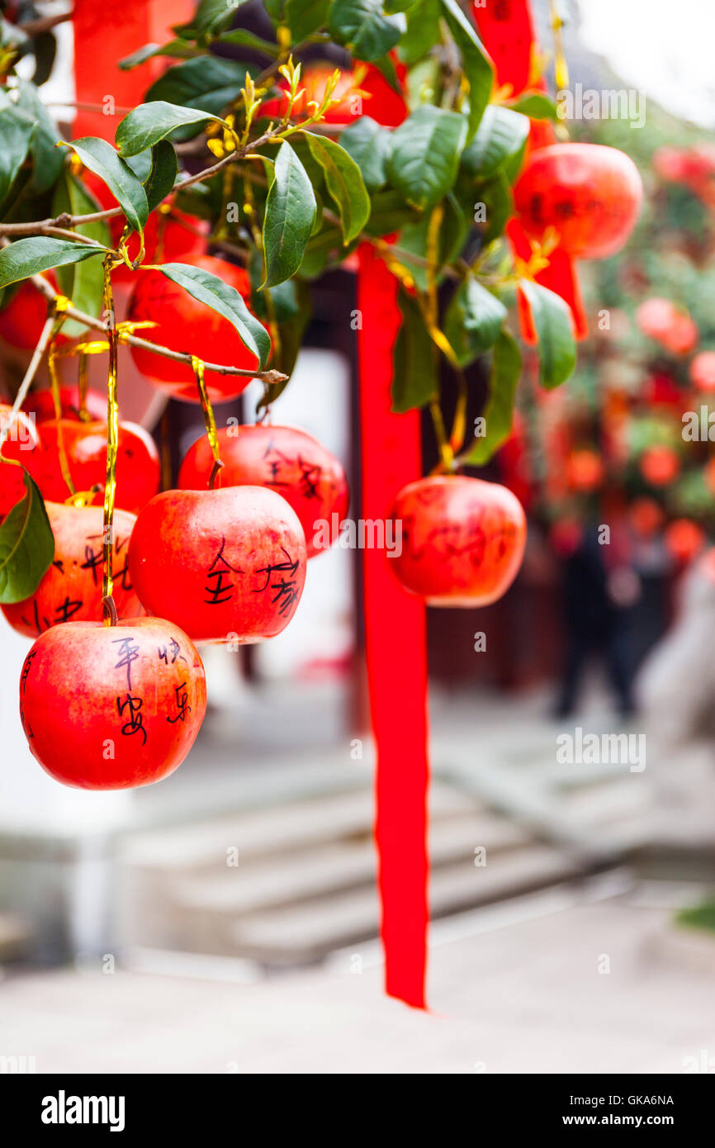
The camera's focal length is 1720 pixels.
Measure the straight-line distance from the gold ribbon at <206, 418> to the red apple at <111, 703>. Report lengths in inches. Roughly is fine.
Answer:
Somewhere around 5in.
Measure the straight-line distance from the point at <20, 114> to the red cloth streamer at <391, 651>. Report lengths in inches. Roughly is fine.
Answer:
Somewhere around 13in.
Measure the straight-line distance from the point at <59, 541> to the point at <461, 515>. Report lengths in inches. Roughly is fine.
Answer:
Somewhere around 9in.
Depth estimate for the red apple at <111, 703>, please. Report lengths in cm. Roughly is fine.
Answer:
The red apple at <111, 703> sits about 65cm away.
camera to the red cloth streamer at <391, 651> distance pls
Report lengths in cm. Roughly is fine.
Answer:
Approximately 91cm.
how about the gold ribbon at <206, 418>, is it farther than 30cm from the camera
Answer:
yes
